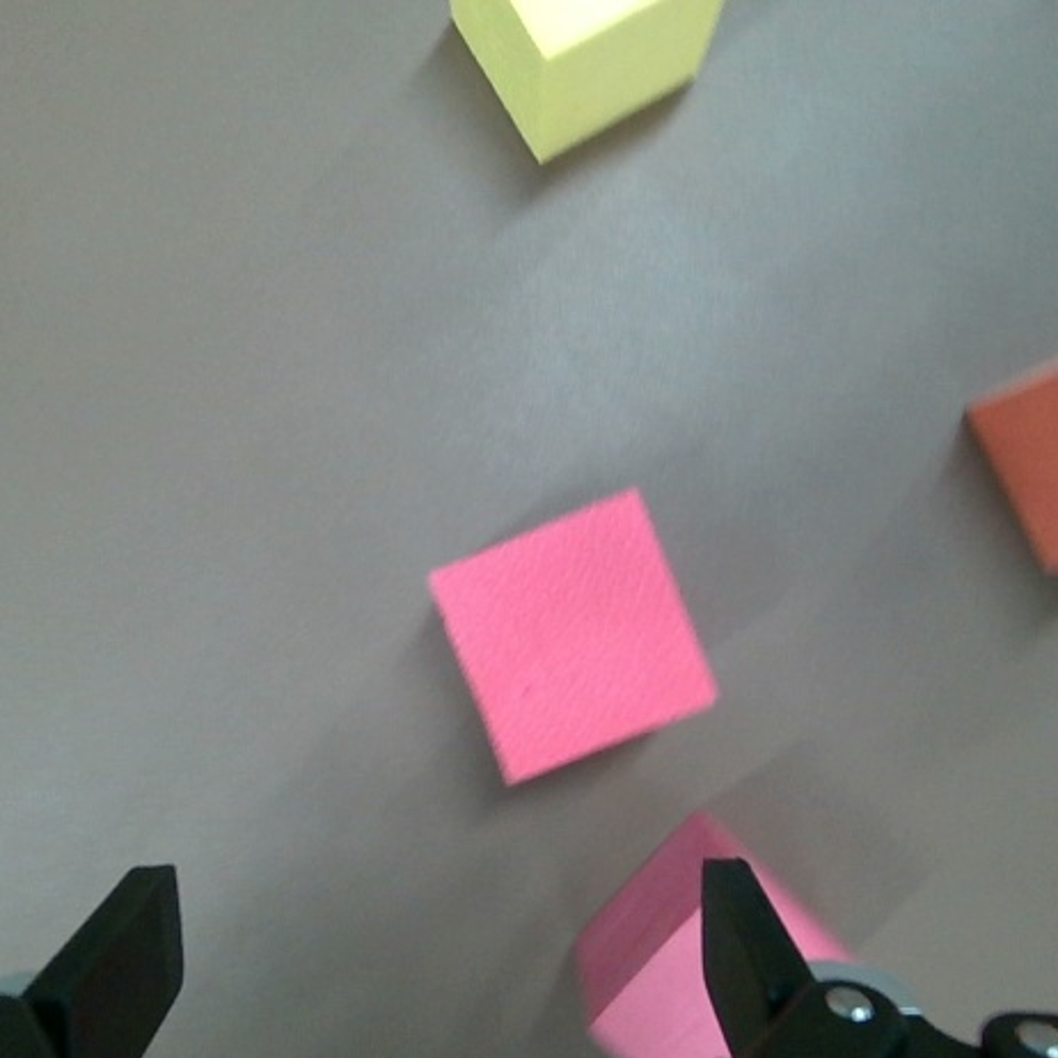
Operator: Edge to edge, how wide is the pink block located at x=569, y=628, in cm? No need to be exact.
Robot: 6 cm
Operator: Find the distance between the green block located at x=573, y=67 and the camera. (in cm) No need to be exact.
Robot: 25 cm
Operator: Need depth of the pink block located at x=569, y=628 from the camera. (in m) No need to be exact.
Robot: 0.24 m
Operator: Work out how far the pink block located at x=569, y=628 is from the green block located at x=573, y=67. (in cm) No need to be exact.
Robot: 16 cm
